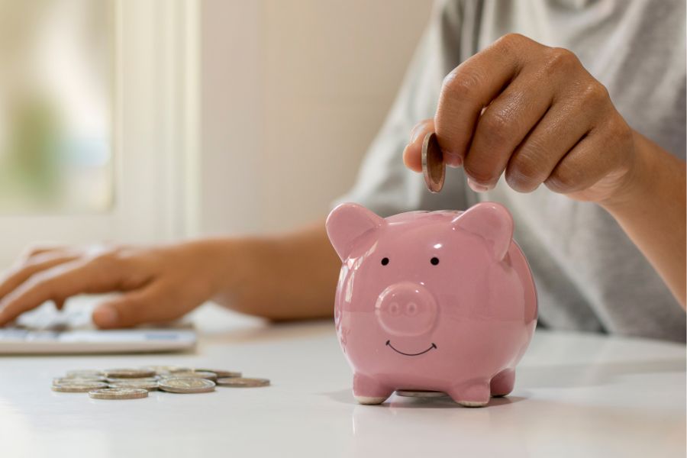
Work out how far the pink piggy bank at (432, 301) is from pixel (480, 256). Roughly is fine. 3 cm
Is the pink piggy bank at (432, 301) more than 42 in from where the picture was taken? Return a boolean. false
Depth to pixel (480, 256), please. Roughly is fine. 62 cm
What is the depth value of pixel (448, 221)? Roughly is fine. 63 cm
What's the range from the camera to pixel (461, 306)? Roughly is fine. 61 cm
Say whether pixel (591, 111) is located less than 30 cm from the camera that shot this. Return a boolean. false
